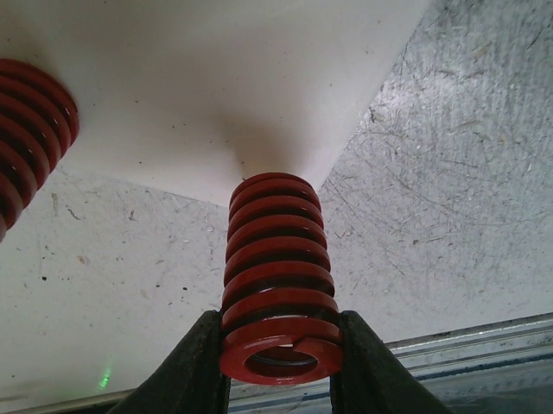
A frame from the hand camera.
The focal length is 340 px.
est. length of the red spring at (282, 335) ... 6.1 cm
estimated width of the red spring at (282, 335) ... 3.0 cm
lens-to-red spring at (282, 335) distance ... 7.5 cm
